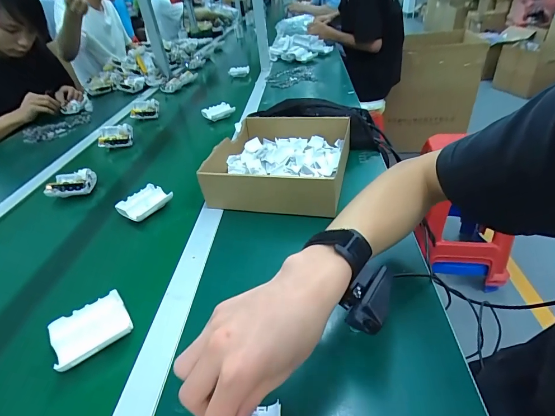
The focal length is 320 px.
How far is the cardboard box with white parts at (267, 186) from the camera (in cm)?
60.7
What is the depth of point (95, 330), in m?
0.362
